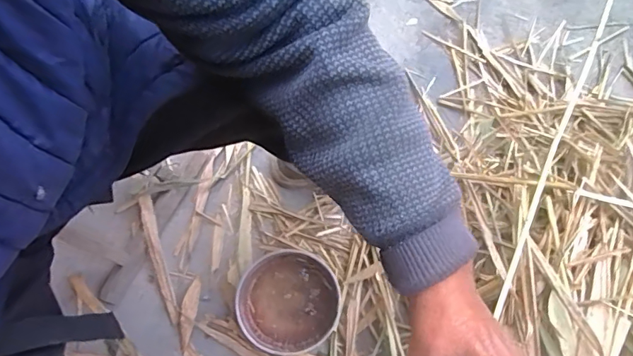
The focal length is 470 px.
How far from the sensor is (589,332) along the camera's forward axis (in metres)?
0.50

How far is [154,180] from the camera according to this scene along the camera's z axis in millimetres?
837

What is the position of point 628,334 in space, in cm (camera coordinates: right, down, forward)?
(39.0, 19.6, 53.7)

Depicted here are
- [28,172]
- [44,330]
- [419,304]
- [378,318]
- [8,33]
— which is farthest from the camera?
[378,318]

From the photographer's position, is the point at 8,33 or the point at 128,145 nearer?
the point at 8,33

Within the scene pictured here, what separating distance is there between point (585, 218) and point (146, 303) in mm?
709

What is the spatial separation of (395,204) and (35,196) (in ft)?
0.67

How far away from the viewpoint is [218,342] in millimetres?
779

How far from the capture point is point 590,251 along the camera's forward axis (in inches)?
23.35

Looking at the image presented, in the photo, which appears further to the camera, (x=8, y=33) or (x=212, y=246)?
(x=212, y=246)

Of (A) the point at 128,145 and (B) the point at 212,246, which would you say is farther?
(B) the point at 212,246

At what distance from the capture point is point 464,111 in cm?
87.8

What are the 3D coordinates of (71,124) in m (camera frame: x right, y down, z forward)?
(-0.133, -0.028, 0.272)

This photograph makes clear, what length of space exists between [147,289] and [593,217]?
0.72 meters

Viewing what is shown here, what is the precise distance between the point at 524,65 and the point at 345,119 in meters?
0.72

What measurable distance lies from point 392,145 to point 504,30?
2.502 ft

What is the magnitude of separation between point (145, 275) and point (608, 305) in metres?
0.71

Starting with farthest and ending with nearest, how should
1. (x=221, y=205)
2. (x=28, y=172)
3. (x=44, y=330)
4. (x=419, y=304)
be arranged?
(x=221, y=205), (x=44, y=330), (x=419, y=304), (x=28, y=172)

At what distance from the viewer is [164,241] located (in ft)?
2.72

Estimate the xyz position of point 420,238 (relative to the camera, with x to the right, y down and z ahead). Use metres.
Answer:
(0.066, 0.038, 0.288)

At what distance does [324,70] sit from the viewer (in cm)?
29.4

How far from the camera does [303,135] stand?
0.33 m

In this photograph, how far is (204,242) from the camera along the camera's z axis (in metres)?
0.84
